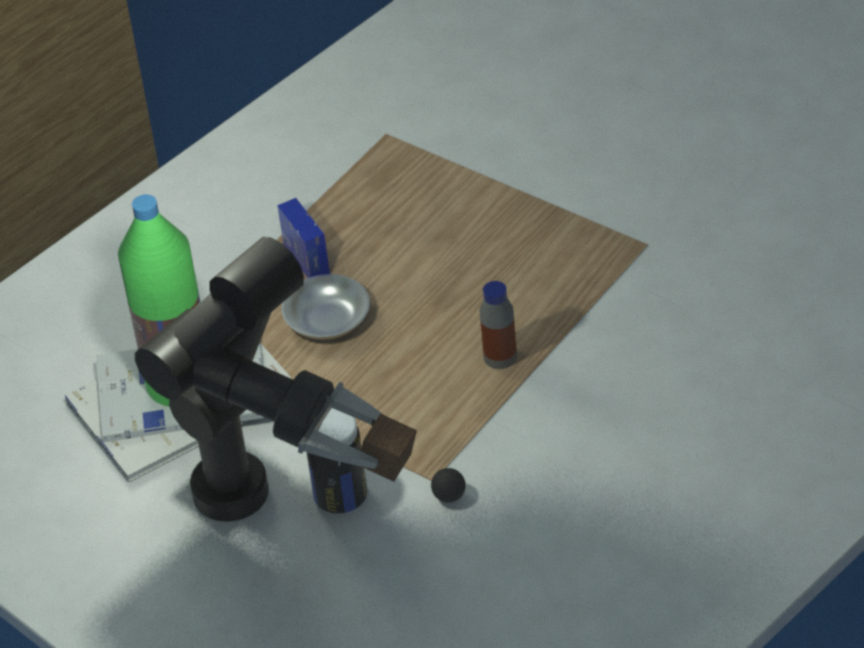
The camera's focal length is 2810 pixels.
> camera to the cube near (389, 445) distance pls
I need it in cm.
310 centimeters
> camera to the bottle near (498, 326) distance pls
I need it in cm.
353 centimeters
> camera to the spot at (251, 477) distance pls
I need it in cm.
344 centimeters
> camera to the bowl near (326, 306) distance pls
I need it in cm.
368 centimeters
